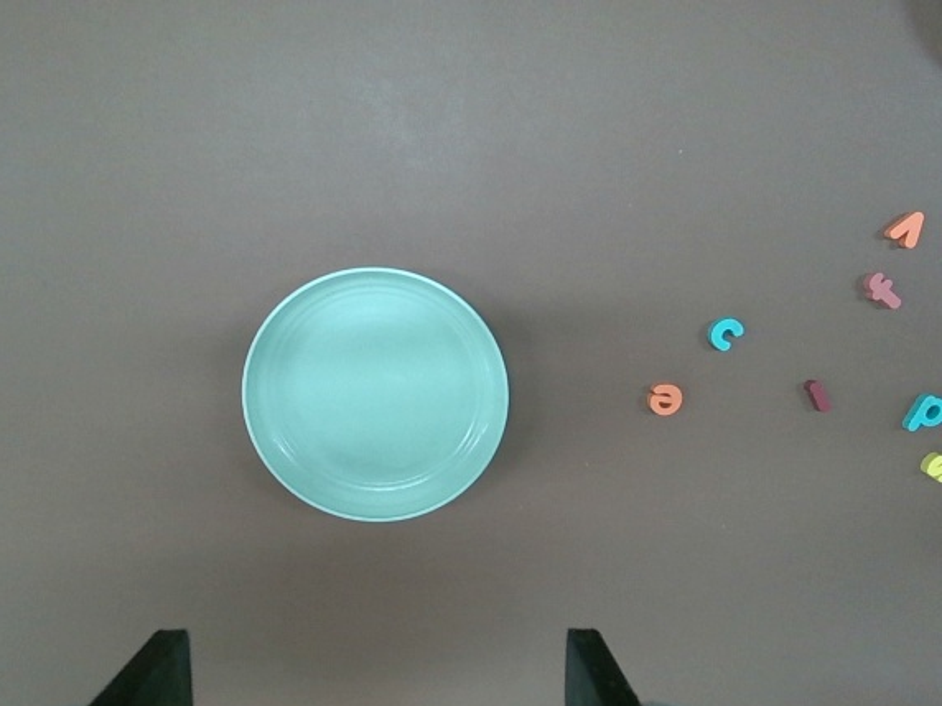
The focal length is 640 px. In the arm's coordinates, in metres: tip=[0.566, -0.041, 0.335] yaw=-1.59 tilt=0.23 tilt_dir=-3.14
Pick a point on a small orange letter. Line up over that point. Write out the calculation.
Small orange letter: at (666, 395)
Spot straight below the gripper: (403, 344)
Error right in the picture ≈ 0.206 m
Error up in the picture ≈ -0.046 m
Picture right, in the arm's axes = (cos(yaw), sin(yaw)) = (cos(-1.59), sin(-1.59)) = (-0.019, -1.000)
Picture up, in the arm's axes = (-sin(yaw), cos(yaw)) = (1.000, -0.019)
Move = error right × picture right + error up × picture up = 0.206 × (-0.019, -1.000) + (-0.046) × (1.000, -0.019) = (-0.050, -0.205) m
New position = tip + move = (0.566, -0.041) + (-0.050, -0.205) = (0.516, -0.246) m
Distance to move = √((-0.050)² + (-0.205)²) = 0.211 m
Lined up before the move (within 0.02 m)? 0.211 ≥ 0.02, so no
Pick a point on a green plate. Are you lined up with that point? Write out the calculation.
Green plate: at (376, 395)
Spot straight below the gripper: (403, 344)
Error right in the picture ≈ -0.022 m
Error up in the picture ≈ -0.040 m
Picture right, in the arm's axes = (cos(yaw), sin(yaw)) = (cos(-1.59), sin(-1.59)) = (-0.019, -1.000)
Picture up, in the arm's axes = (-sin(yaw), cos(yaw)) = (1.000, -0.019)
Move = error right × picture right + error up × picture up = -0.022 × (-0.019, -1.000) + (-0.040) × (1.000, -0.019) = (-0.040, 0.023) m
New position = tip + move = (0.566, -0.041) + (-0.040, 0.023) = (0.526, -0.018) m
Distance to move = √((-0.040)² + 0.023²) = 0.046 m
Lined up (within 0.02 m)? 0.046 ≥ 0.02, so no
